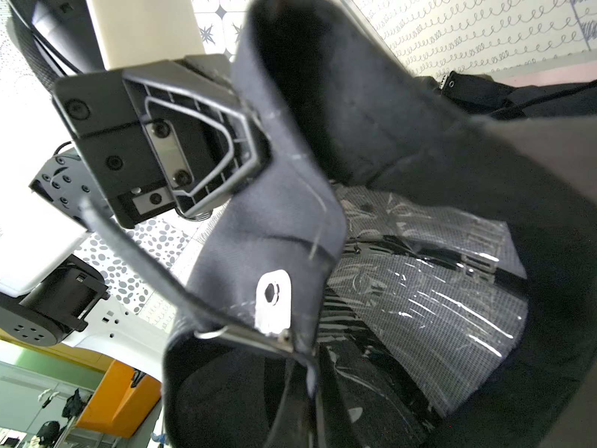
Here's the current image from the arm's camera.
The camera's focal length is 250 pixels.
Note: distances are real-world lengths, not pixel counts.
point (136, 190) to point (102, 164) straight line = 2 centimetres
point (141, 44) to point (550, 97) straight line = 42 centimetres
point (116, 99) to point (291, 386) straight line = 13 centimetres
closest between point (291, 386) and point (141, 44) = Point (291, 386)
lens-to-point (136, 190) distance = 13 centimetres
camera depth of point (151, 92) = 10 centimetres
